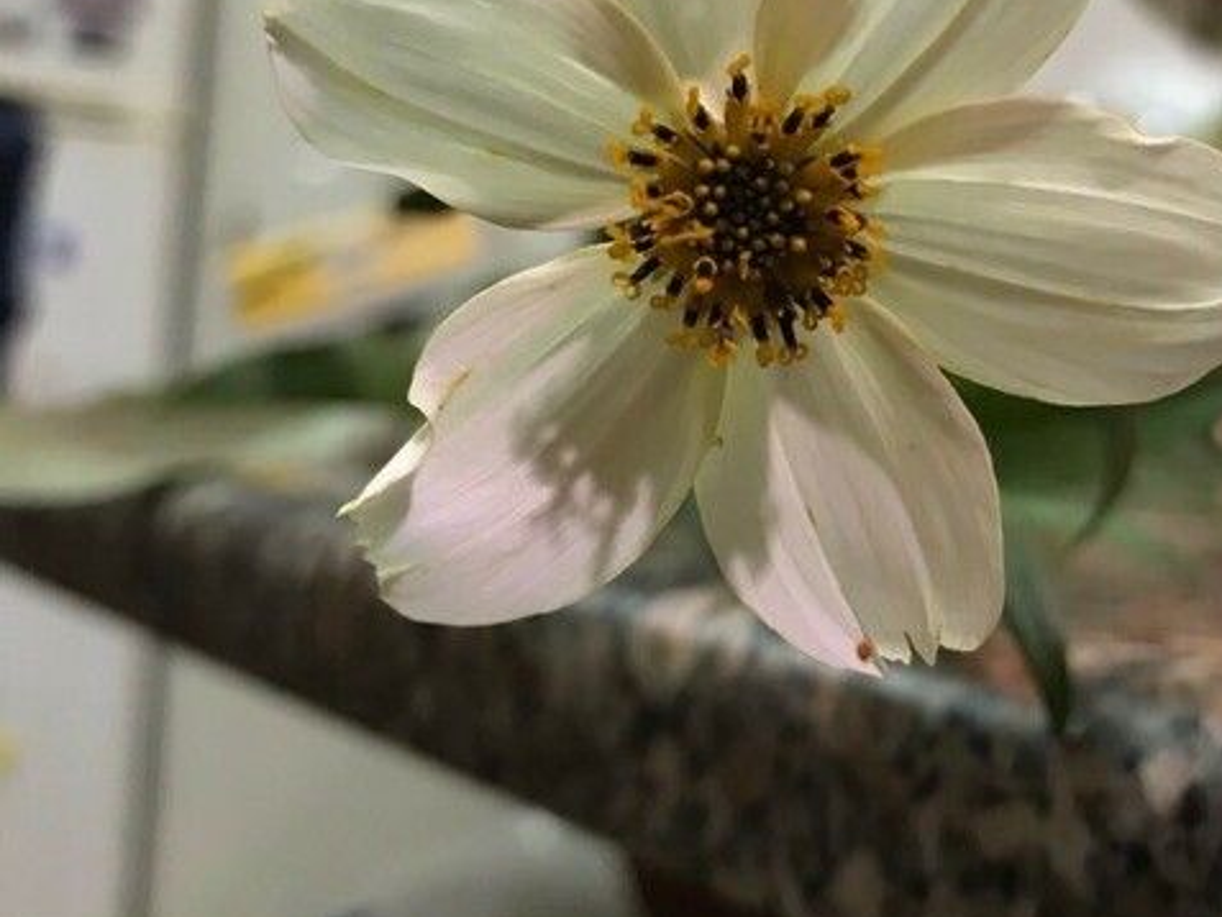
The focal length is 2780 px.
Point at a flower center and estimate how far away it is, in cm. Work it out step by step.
Pixel: (746, 219)
Edges: (733, 62), (762, 365)
Span in pixels = √((762 - 733)² + (365 - 62)²) = 304 px
Real span ≈ 2.2 cm
Depth = focal length · real span / span in pixels = 2780 · 2.2 / 304 = 20.1 cm
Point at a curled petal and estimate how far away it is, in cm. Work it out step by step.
Pixel: (467, 75)
Edges: (277, 14), (626, 126)
Span in pixels = √((626 - 277)² + (126 - 14)²) = 367 px
Real span ≈ 2.6 cm
Depth = focal length · real span / span in pixels = 2780 · 2.6 / 367 = 19.7 cm
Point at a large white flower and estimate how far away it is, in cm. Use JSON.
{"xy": [762, 185], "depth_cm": 19.8}
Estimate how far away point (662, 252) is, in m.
0.197
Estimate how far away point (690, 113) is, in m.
0.199
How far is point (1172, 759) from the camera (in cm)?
24.3
